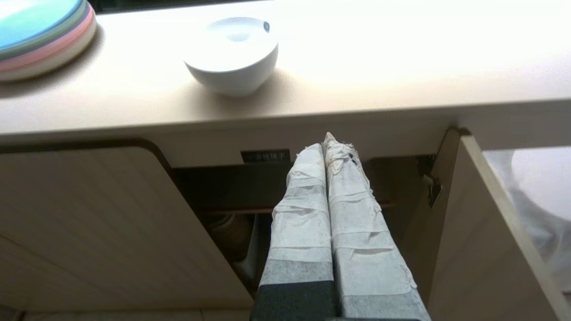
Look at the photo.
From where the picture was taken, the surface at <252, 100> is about 40.4 centimetres away.
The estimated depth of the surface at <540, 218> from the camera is 69.5 centimetres.
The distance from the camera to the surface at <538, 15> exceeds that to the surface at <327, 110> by 7.6 centimetres.
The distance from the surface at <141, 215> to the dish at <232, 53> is 32.3 centimetres.
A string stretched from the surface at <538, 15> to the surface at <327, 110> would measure 35.3 centimetres.
